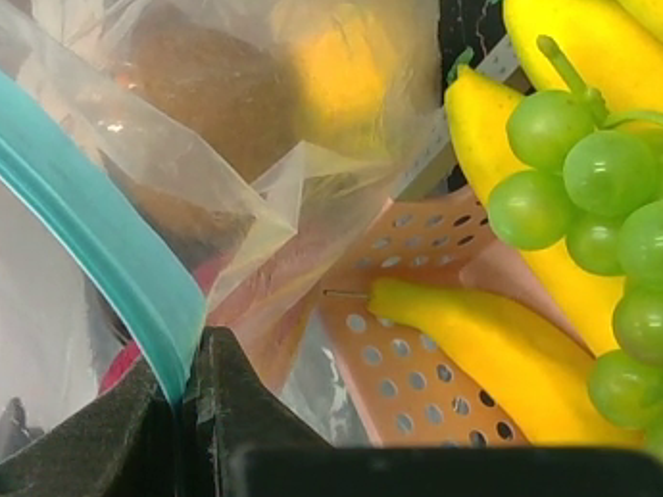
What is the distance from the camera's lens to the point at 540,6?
0.643 ft

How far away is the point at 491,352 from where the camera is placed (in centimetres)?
30.6

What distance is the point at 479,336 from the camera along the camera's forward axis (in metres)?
0.31

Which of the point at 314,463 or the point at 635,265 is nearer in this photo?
the point at 314,463

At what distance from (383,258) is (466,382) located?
6.4 centimetres

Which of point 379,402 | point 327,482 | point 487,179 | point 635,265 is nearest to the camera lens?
point 327,482

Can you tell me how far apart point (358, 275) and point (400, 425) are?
2.41 inches

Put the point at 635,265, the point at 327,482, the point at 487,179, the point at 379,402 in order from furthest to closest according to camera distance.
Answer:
the point at 379,402 → the point at 487,179 → the point at 635,265 → the point at 327,482

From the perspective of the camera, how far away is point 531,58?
7.84 inches

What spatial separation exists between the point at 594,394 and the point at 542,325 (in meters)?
0.14

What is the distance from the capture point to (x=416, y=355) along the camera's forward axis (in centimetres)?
31.8

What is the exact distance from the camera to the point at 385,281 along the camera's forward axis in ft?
1.02

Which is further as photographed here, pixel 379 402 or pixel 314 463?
pixel 379 402

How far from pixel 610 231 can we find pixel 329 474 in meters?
0.15

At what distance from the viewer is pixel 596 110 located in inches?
6.79

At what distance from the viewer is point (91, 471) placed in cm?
7.3

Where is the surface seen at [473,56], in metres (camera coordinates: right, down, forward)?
(0.062, -0.085, 0.345)

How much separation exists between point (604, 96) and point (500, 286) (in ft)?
0.52

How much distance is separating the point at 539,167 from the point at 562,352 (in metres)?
0.14

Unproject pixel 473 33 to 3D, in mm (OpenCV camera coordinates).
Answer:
(62, -96, 348)

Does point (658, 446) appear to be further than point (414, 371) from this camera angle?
No

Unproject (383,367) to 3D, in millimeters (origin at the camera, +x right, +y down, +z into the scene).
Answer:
(20, 48, 308)

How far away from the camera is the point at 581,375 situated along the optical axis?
294 millimetres
